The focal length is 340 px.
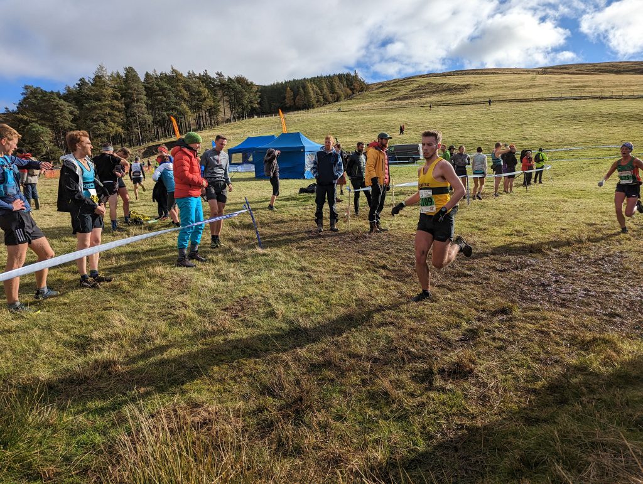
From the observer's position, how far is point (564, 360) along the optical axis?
302cm

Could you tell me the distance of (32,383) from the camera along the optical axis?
2.87 m

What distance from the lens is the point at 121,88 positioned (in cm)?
6241

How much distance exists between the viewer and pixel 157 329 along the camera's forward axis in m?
3.79

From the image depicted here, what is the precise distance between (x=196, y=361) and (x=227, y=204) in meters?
9.52

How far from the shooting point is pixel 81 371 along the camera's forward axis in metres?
3.02

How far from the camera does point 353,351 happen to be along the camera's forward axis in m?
3.30

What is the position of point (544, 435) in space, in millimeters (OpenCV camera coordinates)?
(1396, 1214, 2129)

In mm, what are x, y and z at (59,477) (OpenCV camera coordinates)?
(-1549, 1395, 2016)

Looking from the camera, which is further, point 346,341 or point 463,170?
point 463,170

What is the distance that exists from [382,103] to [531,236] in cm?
7270

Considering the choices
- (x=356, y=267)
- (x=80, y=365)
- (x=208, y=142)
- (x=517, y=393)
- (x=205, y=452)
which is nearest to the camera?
(x=205, y=452)

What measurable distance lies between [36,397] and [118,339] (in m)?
1.01

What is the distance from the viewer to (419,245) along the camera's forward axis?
4.21 m

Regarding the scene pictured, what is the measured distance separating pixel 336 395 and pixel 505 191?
537 inches

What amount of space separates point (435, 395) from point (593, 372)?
4.49 ft

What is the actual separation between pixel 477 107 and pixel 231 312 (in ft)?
189

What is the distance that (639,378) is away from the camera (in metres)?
2.67

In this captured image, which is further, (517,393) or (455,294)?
(455,294)

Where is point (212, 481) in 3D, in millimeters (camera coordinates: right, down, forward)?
(-556, 1225, 1738)

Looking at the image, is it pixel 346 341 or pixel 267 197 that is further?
pixel 267 197

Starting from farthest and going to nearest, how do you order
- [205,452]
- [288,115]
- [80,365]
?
[288,115]
[80,365]
[205,452]

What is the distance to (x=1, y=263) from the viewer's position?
239 inches
